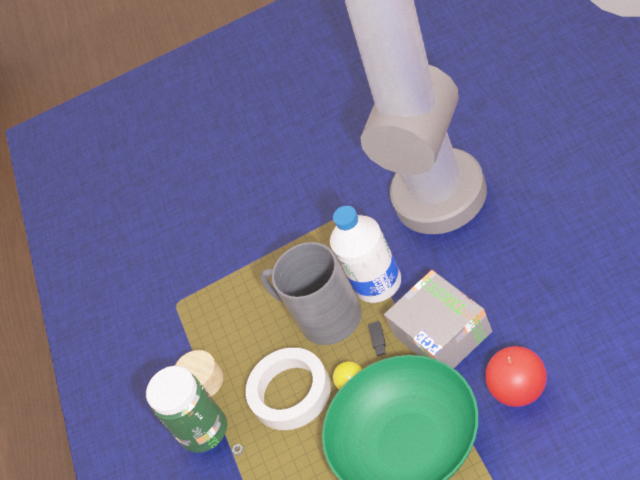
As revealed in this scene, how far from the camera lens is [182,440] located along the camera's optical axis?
5.228ft

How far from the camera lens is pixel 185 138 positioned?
1983 millimetres

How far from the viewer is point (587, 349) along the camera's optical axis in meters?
1.53

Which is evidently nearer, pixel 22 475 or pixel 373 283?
pixel 373 283

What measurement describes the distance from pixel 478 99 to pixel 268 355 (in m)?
0.50

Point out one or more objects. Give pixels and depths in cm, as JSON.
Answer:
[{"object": "bowl", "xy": [401, 422], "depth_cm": 154.9}, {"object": "jar", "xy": [186, 409], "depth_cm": 154.4}]

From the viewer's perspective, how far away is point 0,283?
10.335 feet

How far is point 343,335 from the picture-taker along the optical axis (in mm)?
1649

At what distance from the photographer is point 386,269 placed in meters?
1.64

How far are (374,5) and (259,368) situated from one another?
0.51 metres

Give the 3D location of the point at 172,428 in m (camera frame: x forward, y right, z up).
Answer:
(1.569, -0.185, -0.236)

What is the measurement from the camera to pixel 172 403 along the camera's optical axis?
5.035 ft

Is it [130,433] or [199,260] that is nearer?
[130,433]

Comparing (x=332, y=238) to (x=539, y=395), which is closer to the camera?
(x=539, y=395)

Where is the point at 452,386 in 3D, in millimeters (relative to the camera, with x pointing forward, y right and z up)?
(1529, 162, -179)

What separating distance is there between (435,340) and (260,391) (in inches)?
9.78

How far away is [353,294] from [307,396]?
15.1 centimetres

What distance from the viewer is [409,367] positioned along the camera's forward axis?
5.111 feet
